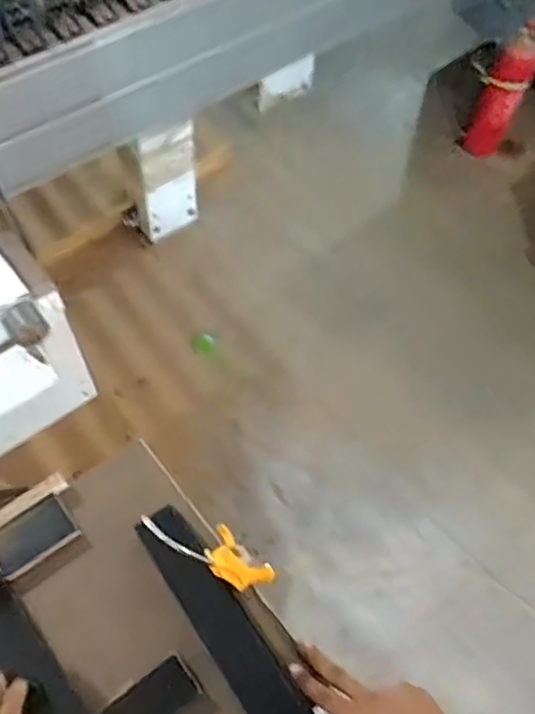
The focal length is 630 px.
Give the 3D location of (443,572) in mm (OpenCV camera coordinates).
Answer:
(469, 574, 1667)

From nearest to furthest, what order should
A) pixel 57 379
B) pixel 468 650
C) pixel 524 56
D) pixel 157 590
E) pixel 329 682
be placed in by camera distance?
pixel 329 682 → pixel 157 590 → pixel 57 379 → pixel 468 650 → pixel 524 56

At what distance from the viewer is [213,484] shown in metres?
1.660

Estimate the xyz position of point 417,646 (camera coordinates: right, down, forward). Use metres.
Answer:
(0.394, 0.758, 1.625)

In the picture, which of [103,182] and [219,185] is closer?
[103,182]

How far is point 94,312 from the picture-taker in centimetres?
186.5

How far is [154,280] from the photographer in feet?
6.752

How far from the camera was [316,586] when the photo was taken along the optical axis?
160.5 centimetres

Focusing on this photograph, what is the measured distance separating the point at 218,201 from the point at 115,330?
652 mm

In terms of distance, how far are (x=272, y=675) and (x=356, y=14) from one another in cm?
161.2

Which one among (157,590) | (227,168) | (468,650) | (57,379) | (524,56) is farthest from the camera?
(227,168)

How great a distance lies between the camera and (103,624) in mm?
720

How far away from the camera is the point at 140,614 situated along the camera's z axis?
73.2cm

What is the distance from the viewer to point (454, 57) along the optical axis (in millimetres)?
2137

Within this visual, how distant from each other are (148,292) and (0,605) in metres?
1.465

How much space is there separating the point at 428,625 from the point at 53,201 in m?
1.650

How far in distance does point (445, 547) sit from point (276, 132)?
1439 millimetres

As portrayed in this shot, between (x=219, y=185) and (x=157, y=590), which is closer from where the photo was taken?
(x=157, y=590)

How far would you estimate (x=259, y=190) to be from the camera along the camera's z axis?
7.626 feet

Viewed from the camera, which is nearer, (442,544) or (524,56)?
(442,544)

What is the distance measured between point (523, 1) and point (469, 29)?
250 mm

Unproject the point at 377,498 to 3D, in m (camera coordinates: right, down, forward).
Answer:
(0.294, 0.377, 1.674)

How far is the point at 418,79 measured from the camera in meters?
2.153
